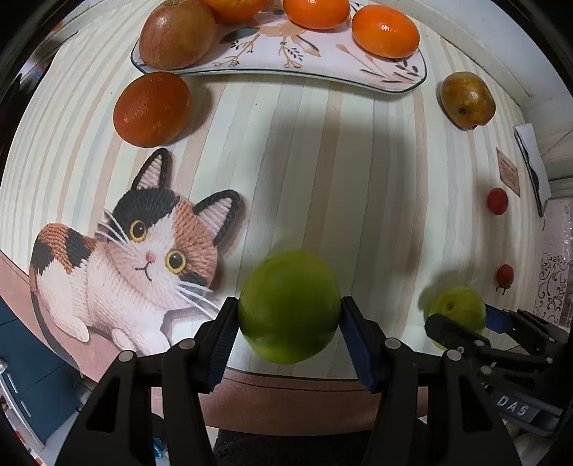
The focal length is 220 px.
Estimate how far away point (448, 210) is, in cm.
15.5
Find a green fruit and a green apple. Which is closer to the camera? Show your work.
Green fruit: at (289, 303), depth ≈ 9.2 cm
Green apple: at (460, 304), depth ≈ 11.6 cm
Comparison: 9.2 < 11.6
Closer: green fruit
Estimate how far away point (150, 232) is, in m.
0.133
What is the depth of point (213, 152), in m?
0.136
